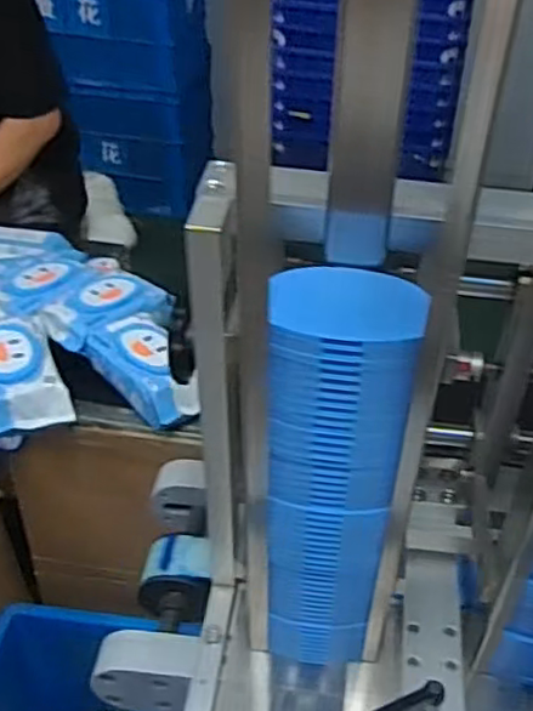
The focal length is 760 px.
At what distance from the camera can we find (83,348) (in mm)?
1063

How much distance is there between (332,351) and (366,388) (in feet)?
0.111

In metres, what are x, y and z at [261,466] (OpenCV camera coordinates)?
(-0.003, 0.075, 0.507)

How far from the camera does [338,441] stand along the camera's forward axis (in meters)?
0.479

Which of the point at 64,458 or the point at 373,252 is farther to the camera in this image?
the point at 64,458

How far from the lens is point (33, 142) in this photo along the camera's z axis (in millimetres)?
1490

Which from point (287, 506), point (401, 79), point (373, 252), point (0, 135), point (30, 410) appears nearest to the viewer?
point (401, 79)

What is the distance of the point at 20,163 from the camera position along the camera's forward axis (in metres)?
1.499

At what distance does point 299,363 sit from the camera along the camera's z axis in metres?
0.447

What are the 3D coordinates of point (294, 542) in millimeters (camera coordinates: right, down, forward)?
(21, 138, 546)

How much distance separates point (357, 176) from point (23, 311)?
770mm

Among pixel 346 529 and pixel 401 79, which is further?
pixel 346 529

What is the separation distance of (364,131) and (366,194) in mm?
37

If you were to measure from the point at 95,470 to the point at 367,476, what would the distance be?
0.650m

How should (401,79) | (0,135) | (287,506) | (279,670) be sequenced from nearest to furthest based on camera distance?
(401,79) < (287,506) < (279,670) < (0,135)

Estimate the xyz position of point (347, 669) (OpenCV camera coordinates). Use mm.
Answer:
(72, 279, 642)

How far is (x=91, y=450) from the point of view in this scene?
1.049m

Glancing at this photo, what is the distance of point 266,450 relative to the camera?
1.630ft

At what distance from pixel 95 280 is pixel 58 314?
80mm

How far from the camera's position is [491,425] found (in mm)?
639

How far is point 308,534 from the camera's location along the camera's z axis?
1.767 feet

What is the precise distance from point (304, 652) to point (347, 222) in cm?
37.2
